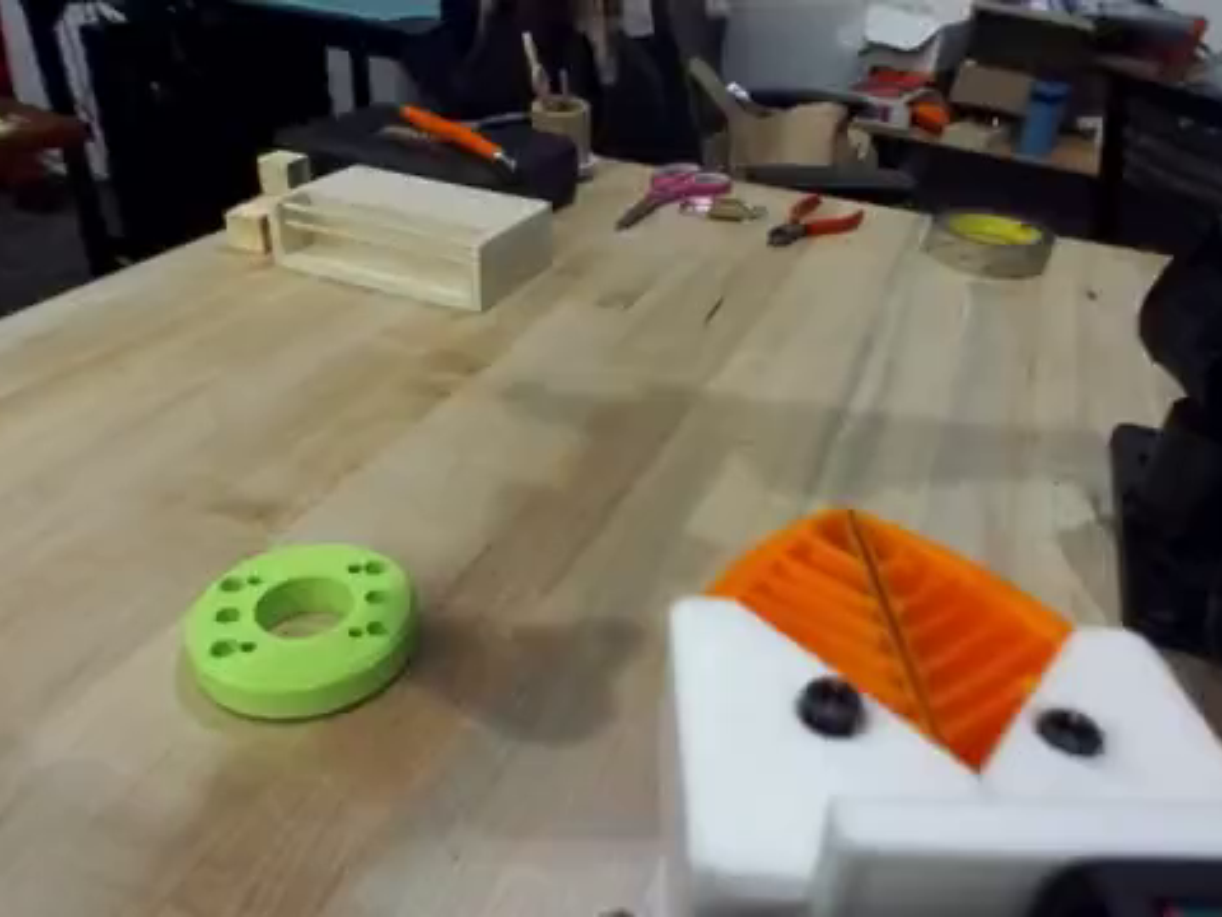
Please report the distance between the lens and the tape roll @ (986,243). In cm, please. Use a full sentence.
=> The tape roll @ (986,243) lies at roughly 78.7 centimeters from the camera.
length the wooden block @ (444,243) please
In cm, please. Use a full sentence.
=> At its longest, the wooden block @ (444,243) measures roughly 21.2 centimeters.
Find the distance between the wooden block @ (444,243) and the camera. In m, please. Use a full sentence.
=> Relative to the camera, the wooden block @ (444,243) sits at a depth of 0.665 meters.
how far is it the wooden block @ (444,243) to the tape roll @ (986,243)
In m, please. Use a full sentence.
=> Measured in 3D, the distance from the wooden block @ (444,243) to the tape roll @ (986,243) is 0.454 meters.
